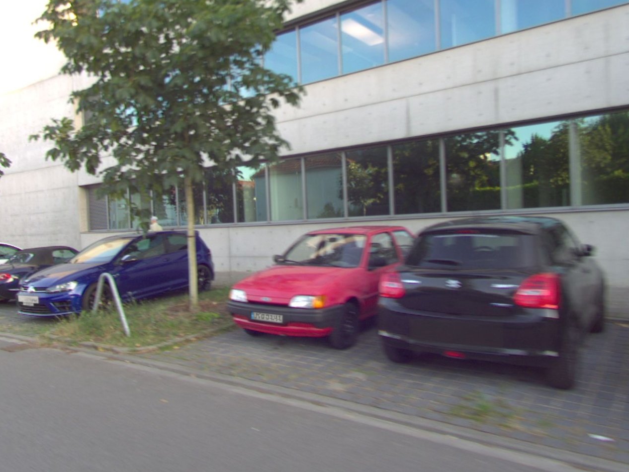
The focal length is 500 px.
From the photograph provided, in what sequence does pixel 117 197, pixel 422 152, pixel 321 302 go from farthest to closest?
pixel 422 152 → pixel 117 197 → pixel 321 302

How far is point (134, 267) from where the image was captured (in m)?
9.08

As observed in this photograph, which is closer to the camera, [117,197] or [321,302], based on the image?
[321,302]

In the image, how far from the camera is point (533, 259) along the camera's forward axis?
14.4 ft

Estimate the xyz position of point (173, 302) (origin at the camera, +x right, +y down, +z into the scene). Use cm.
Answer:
(-276, 127, 948)

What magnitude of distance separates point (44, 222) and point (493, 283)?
19.5 meters

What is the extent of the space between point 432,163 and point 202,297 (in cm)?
1061

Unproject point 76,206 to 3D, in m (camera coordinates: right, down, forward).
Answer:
(-9.22, -1.13, 18.33)

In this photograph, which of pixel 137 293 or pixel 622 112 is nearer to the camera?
pixel 137 293

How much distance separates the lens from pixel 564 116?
405 inches

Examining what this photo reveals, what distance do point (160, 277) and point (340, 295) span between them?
16.5ft

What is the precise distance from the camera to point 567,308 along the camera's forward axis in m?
4.15

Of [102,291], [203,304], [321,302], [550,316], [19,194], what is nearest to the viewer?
[550,316]

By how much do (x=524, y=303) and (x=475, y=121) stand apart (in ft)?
24.0

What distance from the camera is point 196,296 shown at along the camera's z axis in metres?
10.0

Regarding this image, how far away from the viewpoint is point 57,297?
7913mm

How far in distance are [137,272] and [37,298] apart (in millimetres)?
1814

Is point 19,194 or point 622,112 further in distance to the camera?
point 19,194

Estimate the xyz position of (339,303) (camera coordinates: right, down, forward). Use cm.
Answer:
(27, 75, 572)

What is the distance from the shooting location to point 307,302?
5777mm

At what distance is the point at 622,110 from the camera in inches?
385

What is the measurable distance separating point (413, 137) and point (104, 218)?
40.0ft

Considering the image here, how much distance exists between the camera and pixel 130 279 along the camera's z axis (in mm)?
8903
